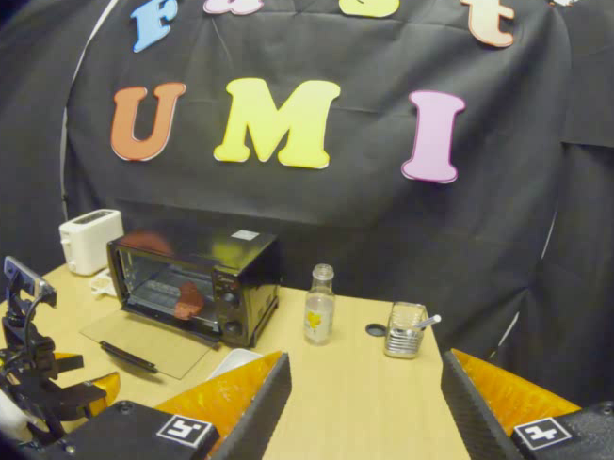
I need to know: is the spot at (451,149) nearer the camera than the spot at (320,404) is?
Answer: No.
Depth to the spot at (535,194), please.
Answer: 26.7 inches.
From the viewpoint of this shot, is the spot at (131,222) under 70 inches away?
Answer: Yes.
